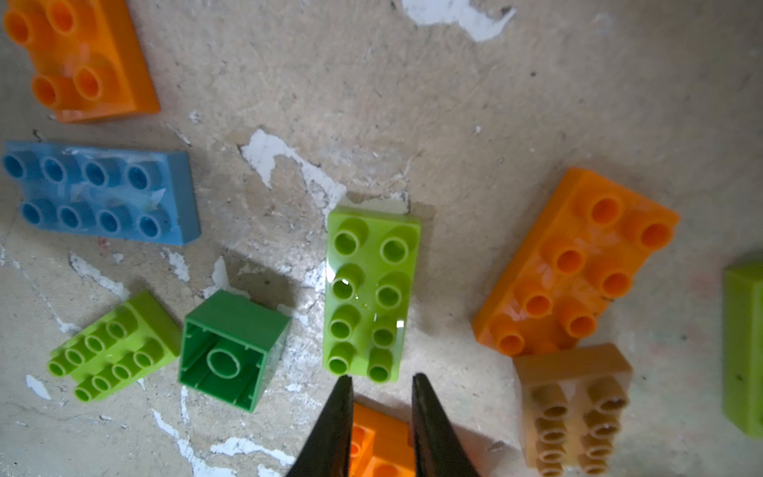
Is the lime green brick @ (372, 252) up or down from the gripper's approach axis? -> up
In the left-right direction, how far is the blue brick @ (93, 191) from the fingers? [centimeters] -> 10.5 cm to the left
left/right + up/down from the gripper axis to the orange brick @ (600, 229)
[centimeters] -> 6.5 cm to the right and 5.4 cm up
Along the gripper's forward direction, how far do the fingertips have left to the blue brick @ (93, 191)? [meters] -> 0.031 m
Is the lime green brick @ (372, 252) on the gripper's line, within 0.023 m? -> no
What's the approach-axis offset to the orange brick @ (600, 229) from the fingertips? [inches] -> 0.4 in
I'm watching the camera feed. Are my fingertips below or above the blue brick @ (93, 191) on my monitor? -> below
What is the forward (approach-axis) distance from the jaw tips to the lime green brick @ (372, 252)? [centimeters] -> 1.8 cm
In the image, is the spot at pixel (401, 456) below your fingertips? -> yes
